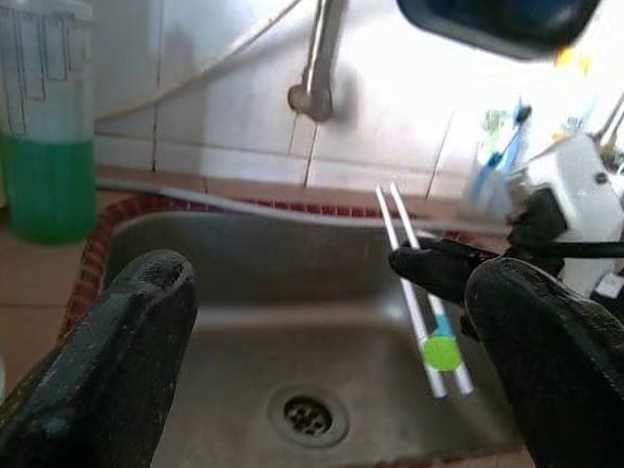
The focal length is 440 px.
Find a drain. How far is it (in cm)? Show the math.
Location: (306, 414)
Endpoints: (269, 416), (346, 416)
Size in the image = 346 − 269 = 77 px
Physical size ≈ 8.2 cm
Distance = focal length × physical size / size in the image = 440 × 8.2 / 77 = 46.9 cm
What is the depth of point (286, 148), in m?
0.55
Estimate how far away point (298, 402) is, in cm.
46.0
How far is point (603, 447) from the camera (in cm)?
6.3
